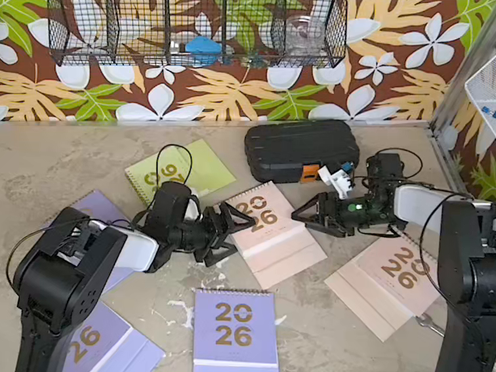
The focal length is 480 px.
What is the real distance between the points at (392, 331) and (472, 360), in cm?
30.4
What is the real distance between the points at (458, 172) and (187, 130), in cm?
68.5
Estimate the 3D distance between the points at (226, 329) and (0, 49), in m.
0.79
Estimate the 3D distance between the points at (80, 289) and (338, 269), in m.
0.60
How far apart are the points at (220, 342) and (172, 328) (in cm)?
9.5
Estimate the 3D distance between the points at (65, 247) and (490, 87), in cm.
98.5
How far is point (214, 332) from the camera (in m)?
0.88
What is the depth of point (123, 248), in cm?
62.0
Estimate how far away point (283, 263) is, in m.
0.98
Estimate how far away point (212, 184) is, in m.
1.10
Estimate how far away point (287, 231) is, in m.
1.01
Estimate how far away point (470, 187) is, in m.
1.15
